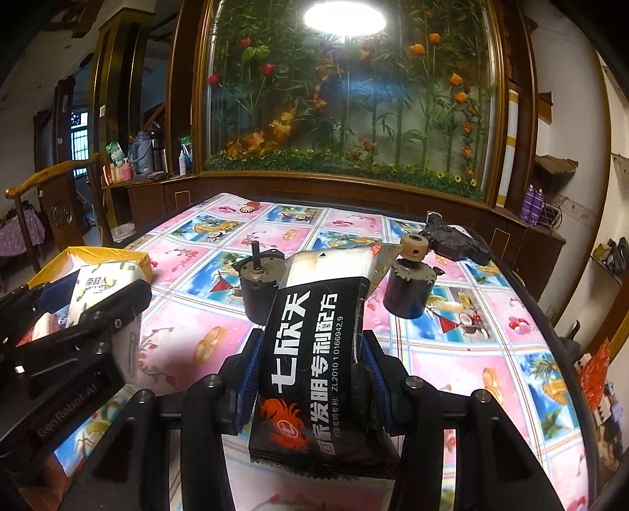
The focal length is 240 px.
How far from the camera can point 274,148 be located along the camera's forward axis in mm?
1267

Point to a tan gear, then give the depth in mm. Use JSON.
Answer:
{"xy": [414, 248], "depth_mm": 253}

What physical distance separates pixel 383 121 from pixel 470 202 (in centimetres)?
65.9

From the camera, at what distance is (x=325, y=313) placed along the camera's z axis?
0.320ft

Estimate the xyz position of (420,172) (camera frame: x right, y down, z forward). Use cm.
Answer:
(62.1, -55.9, 118.8)

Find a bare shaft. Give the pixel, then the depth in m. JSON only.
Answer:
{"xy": [256, 258], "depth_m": 0.237}

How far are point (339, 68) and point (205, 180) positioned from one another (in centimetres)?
106.3

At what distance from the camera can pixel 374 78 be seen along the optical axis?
38.04 inches

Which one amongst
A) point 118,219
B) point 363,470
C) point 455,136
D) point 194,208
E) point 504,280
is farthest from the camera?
point 118,219

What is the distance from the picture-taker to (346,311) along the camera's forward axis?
0.095 meters

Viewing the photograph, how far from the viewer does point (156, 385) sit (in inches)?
6.87

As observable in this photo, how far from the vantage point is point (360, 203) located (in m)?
1.255

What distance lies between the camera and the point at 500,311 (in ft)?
0.925

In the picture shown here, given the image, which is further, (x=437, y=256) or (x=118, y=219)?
(x=118, y=219)

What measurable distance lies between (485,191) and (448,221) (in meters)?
0.328

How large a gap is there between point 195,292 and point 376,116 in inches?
50.94

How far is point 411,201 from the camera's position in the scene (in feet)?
3.876

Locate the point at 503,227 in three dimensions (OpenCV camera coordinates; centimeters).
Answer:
(111.0, -25.3, 104.9)

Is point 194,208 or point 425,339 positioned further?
point 194,208
